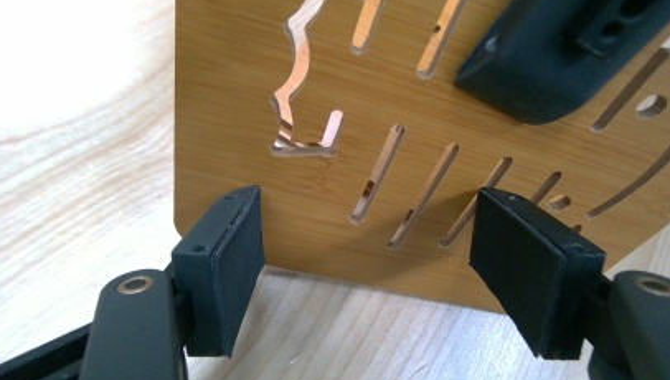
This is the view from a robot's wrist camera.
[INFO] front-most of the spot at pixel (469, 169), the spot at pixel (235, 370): the spot at pixel (469, 169)
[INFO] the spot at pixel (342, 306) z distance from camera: 12.8 centimetres
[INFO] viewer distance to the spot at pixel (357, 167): 8.6 centimetres
